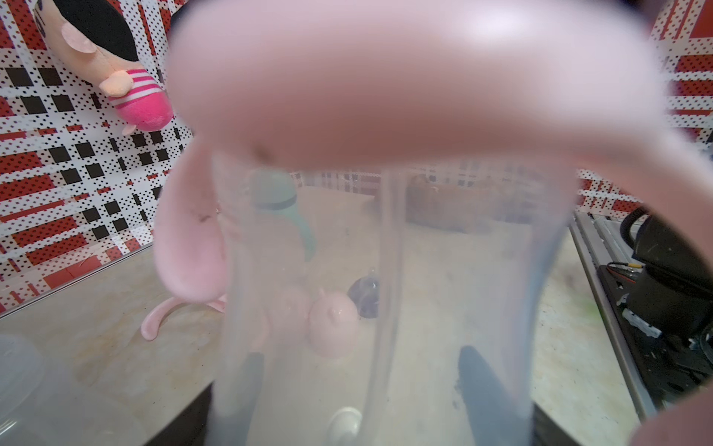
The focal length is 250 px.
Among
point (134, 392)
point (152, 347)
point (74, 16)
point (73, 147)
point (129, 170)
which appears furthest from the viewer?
point (129, 170)

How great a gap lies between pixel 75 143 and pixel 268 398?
57.2 cm

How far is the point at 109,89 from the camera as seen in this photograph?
35.1cm

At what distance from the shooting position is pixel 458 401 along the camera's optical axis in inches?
4.90

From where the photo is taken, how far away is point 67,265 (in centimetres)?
44.2

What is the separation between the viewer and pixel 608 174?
0.228 ft

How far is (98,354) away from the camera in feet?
0.946

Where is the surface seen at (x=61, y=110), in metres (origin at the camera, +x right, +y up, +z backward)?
(-0.458, 0.163, -0.396)

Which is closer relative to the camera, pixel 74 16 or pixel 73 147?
pixel 74 16

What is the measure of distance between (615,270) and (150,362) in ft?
2.008

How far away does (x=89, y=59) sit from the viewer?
33.6 centimetres

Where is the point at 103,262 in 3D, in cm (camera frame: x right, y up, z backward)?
(-47.5, -6.9, -48.0)

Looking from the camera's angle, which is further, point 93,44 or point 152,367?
point 93,44

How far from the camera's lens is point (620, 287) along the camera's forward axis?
13.43 inches

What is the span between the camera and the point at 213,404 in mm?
68

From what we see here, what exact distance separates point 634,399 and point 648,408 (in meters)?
0.011

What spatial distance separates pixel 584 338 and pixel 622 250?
0.252m

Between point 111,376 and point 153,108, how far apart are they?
1.147 feet

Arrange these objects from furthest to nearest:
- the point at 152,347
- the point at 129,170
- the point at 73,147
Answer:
the point at 129,170 → the point at 73,147 → the point at 152,347

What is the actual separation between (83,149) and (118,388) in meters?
0.388

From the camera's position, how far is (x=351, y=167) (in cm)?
9.3

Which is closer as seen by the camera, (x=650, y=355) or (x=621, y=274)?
(x=650, y=355)

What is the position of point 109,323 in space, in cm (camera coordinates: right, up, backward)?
(-31.6, -12.0, -32.7)
